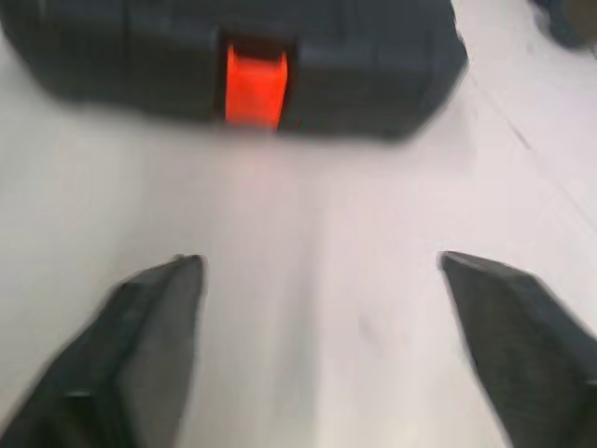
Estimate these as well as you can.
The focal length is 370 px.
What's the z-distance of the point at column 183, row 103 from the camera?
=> 7.5 inches
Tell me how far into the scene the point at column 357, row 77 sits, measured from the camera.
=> 7.4 inches
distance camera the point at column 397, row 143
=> 9.7 inches
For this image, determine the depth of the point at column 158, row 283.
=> 2.8 inches
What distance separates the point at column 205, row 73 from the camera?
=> 7.0 inches
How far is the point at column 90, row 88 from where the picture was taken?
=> 7.3 inches
